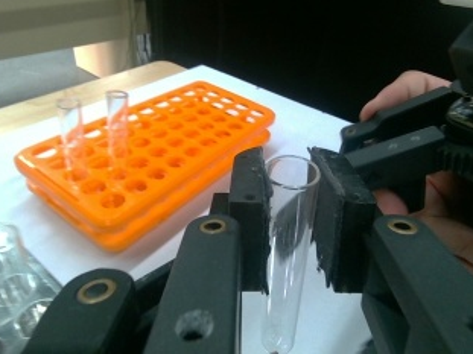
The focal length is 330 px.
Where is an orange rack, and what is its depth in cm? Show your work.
Position in the image: (196, 123)
Opposite edges: (51, 207), (272, 119)
Span in pixels = √((272 − 51)² + (207 − 119)²) = 238 px
Real span ≈ 23.9 cm
Depth = focal length × real span ÷ span in pixels = 330 × 23.9 ÷ 238 = 33.1 cm
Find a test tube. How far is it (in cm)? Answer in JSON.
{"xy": [283, 275], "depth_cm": 10.0}
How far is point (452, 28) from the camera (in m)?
0.85
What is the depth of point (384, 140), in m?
0.17
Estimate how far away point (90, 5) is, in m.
1.51
